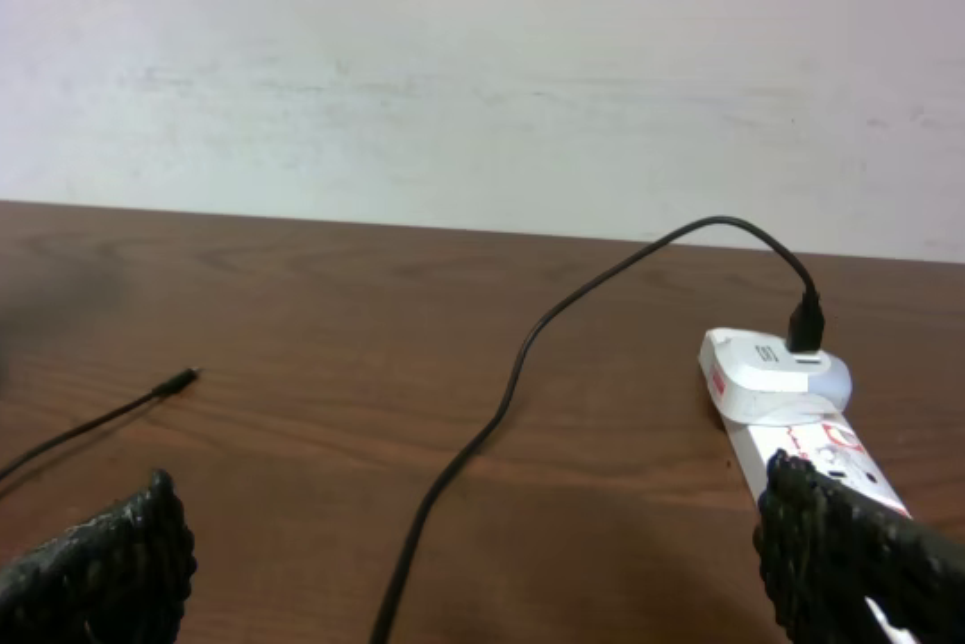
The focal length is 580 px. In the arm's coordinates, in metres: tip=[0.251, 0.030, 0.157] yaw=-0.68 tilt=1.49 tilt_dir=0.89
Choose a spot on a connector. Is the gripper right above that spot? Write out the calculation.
Connector: at (806, 322)
Where the gripper would land: below the image
Offset right in the image ≈ 0.191 m
Offset up in the image ≈ 0.214 m
Image right, in the arm's axes = (cos(yaw), sin(yaw)) = (cos(-0.68), sin(-0.68)) = (0.778, -0.629)
Image up, in the arm's axes = (-sin(yaw), cos(yaw)) = (0.629, 0.778)
Move = offset right × image right + offset up × image up = 0.191 × (0.778, -0.629) + 0.214 × (0.629, 0.778) = (0.283, 0.046) m
Target = tip + move = (0.251, 0.030) + (0.283, 0.046) = (0.534, 0.076) m
Length of the move = √(0.283² + 0.046²) = 0.287 m
Lined up (within 0.02 m)? 0.287 ≥ 0.02, so no
